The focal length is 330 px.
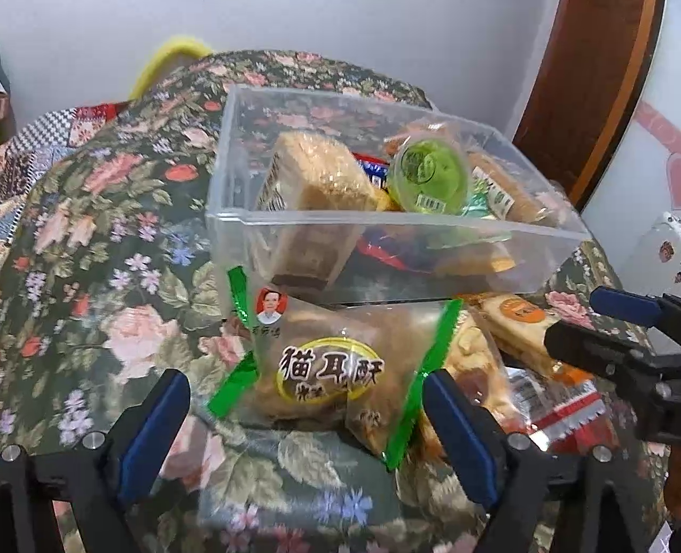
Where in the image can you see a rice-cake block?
[323, 180]

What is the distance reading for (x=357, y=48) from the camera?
1.341 m

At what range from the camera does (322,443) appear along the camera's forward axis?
13.9 centimetres

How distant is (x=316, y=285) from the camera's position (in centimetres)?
17.8

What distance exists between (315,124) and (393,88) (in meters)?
0.501

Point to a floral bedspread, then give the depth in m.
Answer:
(93, 286), 0.161 m

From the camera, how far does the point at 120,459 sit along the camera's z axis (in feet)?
0.186

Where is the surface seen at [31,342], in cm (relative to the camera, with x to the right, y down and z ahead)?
(-20.9, 4.5, 14.5)

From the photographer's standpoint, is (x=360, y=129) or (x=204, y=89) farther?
(x=204, y=89)

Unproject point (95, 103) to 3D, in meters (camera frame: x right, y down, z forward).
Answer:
(-1.090, -0.813, 1.028)

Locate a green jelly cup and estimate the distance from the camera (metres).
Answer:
(432, 174), 0.181 metres

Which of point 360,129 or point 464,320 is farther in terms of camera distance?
point 360,129

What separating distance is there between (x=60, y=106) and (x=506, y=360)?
1775mm

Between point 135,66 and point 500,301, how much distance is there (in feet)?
5.199

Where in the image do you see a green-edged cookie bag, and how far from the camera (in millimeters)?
[326, 366], 116 millimeters

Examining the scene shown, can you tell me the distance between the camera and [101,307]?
15.4cm

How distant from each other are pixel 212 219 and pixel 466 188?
0.493 ft

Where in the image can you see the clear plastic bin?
[360,260]

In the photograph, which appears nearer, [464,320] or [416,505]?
[416,505]

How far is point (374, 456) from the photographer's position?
0.139 m

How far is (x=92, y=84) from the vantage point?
955 millimetres

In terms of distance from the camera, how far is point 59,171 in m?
0.259
